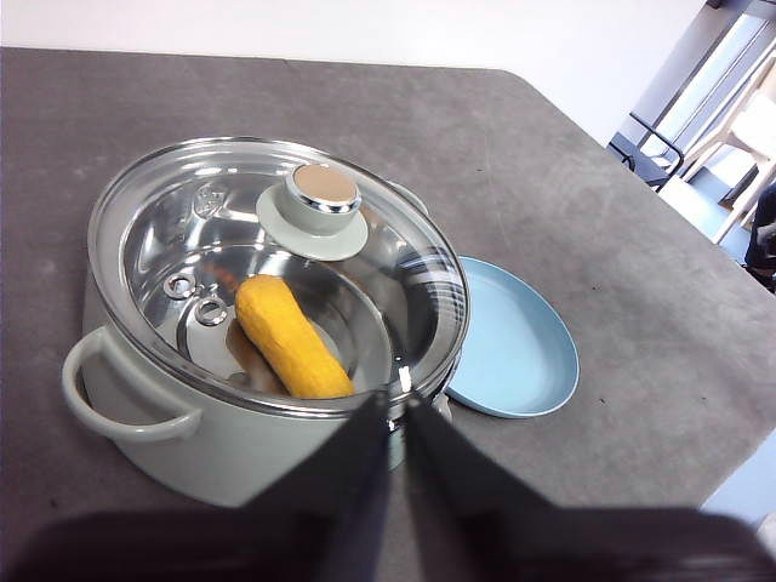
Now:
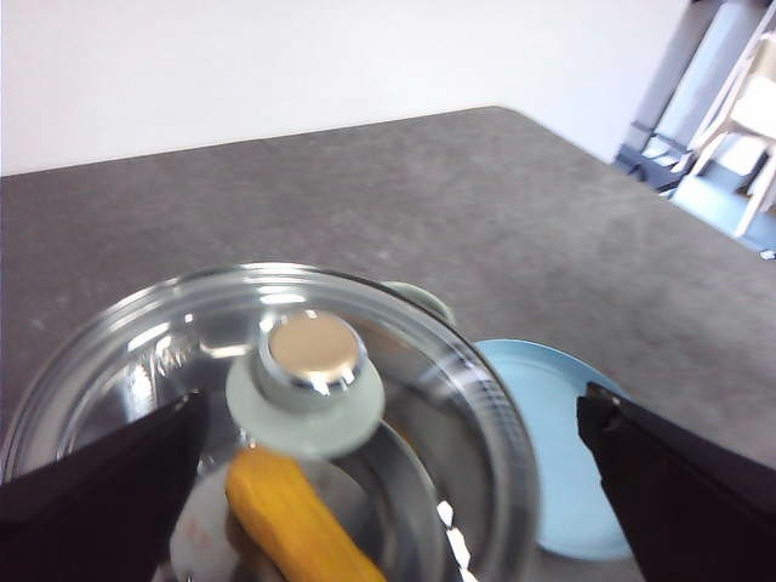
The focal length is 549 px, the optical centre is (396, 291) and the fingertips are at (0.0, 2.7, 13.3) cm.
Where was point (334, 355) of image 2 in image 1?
[337, 195]
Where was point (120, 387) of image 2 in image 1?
[171, 207]
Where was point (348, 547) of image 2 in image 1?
[322, 348]
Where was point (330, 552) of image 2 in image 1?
[309, 348]
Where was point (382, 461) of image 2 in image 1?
[354, 317]
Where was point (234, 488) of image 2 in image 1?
[242, 298]
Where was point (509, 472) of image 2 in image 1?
[448, 319]
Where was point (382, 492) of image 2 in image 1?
[351, 338]
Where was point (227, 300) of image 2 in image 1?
[260, 165]
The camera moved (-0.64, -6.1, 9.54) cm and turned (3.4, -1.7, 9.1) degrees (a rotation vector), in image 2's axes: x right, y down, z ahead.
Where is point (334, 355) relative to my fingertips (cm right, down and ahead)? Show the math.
Same point in image 1: (337, 195)
Lens distortion: small
Corrected for the turn = (337, 195) rotated by (-3.4, 1.7, -9.1) degrees = (342, 237)
Parallax in y = 237 - 355 = -118 px
Pixels from centre = 237 - 291 = -54 px
Depth = (focal length * move down - pixels from centre * move ahead) / parallax = (549 * (-6.1) - (-54) * 9.54) / (-118) = (-3348.9 - (-515.16)) / (-118) = -2833.74 / (-118) = 24.0 cm
Right of the camera = (x - centre x) * depth / focal length = (334 - 396) * 24.0 / 549 = -2.7 cm
Down from the camera = (y - centre y) * depth / focal length = (355 - 291) * 24.0 / 549 = 2.8 cm
Offset = (right, down, depth) - fingertips = (-2.7, 2.8, 24.0) - (0.0, 2.7, 13.3) = (-2.7, 0.1, 10.7) cm
Would the fingertips close on that exact spot? no
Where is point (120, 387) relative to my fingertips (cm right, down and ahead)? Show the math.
Same point in image 1: (171, 207)
Lens distortion: small
Corrected for the turn = (171, 207) rotated by (-3.4, 1.7, -9.1) degrees = (183, 275)
Parallax in y = 275 - 387 = -112 px
Pixels from centre = 275 - 291 = -16 px
Depth = (focal length * move down - pixels from centre * move ahead) / parallax = (549 * (-6.1) - (-16) * 9.54) / (-112) = (-3348.9 - (-152.64)) / (-112) = -3196.26 / (-112) = 28.5 cm
Right of the camera = (x - centre x) * depth / focal length = (120 - 396) * 28.5 / 549 = -14.3 cm
Down from the camera = (y - centre y) * depth / focal length = (387 - 291) * 28.5 / 549 = 5.0 cm
Offset = (right, down, depth) - fingertips = (-14.3, 5.0, 28.5) - (0.0, 2.7, 13.3) = (-14.3, 2.3, 15.2) cm
Would the fingertips close on that exact spot? no
